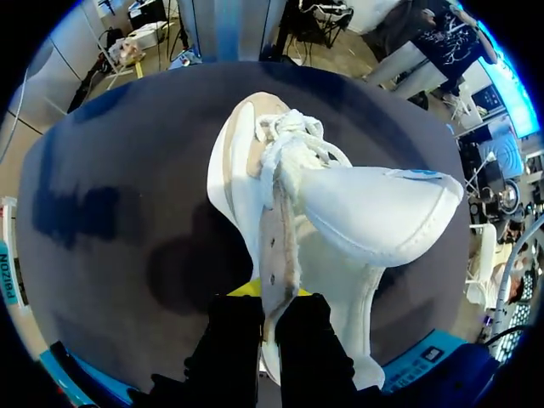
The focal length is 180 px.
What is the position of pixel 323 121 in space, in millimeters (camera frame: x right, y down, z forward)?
(83, -137, 250)

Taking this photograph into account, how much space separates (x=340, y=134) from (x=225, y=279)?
0.877 ft

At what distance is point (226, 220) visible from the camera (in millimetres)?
214

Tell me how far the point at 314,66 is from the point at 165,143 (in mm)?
1602

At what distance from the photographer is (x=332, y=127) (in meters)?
0.252

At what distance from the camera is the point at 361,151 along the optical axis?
25.6 centimetres

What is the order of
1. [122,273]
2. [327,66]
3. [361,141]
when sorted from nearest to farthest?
[122,273]
[361,141]
[327,66]

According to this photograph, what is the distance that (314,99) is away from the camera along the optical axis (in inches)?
9.99

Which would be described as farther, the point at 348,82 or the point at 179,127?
the point at 348,82

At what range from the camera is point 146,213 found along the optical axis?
19.9 cm

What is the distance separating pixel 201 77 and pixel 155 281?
32.5 centimetres

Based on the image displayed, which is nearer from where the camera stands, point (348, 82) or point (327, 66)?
point (348, 82)

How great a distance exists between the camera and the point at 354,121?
0.856 feet

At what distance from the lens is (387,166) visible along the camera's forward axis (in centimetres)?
26.2

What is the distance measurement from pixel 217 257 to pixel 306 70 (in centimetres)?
35.1

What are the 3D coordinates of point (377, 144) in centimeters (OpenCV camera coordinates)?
(19.1, -11.4, 26.5)

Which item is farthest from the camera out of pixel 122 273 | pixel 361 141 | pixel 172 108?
pixel 361 141

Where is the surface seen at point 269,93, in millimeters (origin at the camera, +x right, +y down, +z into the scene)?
(-1, -182, 243)

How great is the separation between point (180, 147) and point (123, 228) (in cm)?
14.2

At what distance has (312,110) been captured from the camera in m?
0.250

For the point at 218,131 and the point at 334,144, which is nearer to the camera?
the point at 218,131

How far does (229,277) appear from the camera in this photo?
0.207 meters

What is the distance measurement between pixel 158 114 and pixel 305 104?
23.5 centimetres
